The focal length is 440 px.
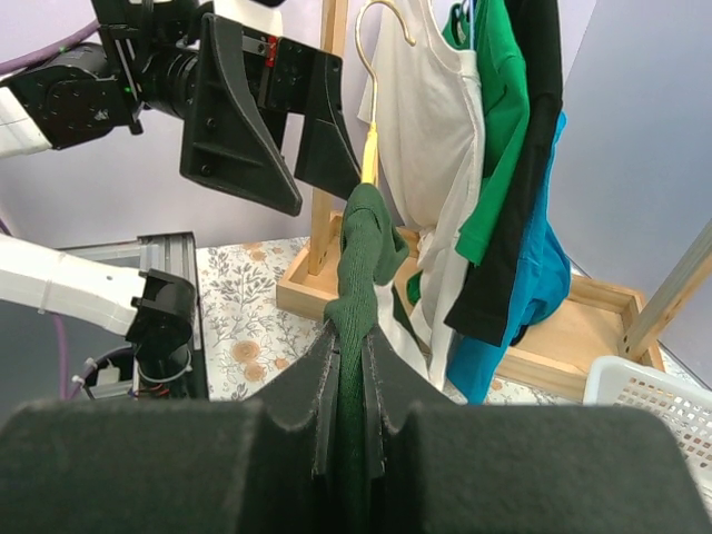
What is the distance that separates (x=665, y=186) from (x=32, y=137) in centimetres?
83.9

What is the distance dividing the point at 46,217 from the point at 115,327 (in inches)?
14.79

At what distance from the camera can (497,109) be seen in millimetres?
389

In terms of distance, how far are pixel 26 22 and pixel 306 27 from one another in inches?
14.44

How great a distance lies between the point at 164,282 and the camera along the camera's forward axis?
1.687 feet

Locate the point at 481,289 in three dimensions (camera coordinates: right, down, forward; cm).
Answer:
(10.4, 1.5, 36.5)

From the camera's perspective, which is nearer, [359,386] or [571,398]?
[359,386]

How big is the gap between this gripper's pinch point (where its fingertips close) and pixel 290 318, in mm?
544

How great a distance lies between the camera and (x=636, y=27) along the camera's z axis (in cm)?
71.8

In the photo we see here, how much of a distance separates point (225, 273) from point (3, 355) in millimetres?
320

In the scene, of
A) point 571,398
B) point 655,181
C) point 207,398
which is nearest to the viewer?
point 207,398

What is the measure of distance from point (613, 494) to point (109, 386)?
641 millimetres

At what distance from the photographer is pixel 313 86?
13.18 inches

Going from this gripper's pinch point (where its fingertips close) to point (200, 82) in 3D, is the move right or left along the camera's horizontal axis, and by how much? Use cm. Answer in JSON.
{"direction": "left", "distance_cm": 9.0}

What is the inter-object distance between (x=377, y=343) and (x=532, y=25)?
0.362 m

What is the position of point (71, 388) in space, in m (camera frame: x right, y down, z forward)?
(-0.363, 0.149, 0.551)

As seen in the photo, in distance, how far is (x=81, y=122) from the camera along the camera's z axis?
334 mm

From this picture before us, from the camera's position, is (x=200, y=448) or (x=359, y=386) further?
(x=359, y=386)

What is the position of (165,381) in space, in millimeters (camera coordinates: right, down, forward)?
(-243, 139, 553)

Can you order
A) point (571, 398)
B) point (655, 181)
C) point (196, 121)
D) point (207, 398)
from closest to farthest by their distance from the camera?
point (196, 121)
point (207, 398)
point (571, 398)
point (655, 181)

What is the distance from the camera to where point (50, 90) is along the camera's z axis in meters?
0.316

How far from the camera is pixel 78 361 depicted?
585 millimetres

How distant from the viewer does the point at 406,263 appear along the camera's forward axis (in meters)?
0.808

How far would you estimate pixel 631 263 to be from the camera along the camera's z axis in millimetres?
779

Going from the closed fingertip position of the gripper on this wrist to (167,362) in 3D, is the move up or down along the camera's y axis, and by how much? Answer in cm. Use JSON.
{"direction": "down", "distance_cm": 9.2}

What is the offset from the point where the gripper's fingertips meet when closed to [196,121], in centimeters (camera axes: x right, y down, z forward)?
(-9.6, -11.0, 11.5)

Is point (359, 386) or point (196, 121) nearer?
point (359, 386)
